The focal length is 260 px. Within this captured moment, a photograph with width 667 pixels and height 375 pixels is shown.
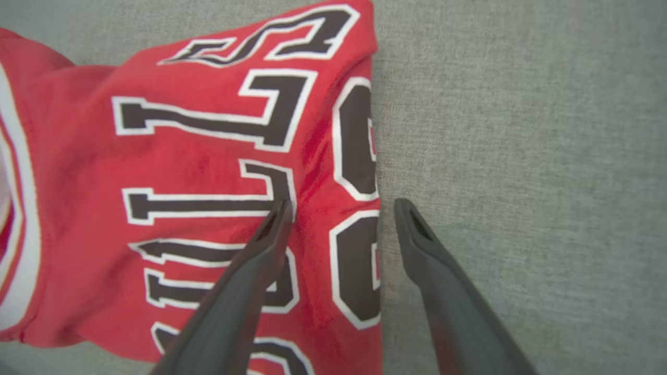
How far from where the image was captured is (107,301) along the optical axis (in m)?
0.102

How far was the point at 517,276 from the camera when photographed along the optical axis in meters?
0.096

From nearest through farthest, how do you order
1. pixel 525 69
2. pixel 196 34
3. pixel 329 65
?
1. pixel 329 65
2. pixel 525 69
3. pixel 196 34

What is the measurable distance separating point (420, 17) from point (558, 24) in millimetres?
57

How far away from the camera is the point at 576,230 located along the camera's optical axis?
0.306ft

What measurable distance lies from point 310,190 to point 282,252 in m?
0.024

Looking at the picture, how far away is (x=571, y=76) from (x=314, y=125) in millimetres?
106

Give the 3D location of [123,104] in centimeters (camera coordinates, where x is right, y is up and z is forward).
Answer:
(-7.1, 2.8, 8.4)

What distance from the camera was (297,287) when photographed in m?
0.092

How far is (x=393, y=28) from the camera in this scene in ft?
0.382

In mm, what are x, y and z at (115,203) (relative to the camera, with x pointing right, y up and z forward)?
(-79, -6, 91)

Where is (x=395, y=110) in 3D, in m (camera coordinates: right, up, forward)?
(0.027, 0.034, 0.111)

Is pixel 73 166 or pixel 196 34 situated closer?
pixel 73 166

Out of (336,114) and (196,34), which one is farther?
(196,34)

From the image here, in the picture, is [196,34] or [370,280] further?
[196,34]

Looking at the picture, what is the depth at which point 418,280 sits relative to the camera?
0.083 metres

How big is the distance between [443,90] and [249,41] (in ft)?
0.261

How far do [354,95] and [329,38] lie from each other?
2.0 centimetres

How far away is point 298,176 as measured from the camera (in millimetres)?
90

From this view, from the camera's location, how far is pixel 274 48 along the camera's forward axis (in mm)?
87

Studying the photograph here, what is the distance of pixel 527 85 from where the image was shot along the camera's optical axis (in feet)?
0.336

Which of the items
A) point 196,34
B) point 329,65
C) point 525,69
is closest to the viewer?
point 329,65

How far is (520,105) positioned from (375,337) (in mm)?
106
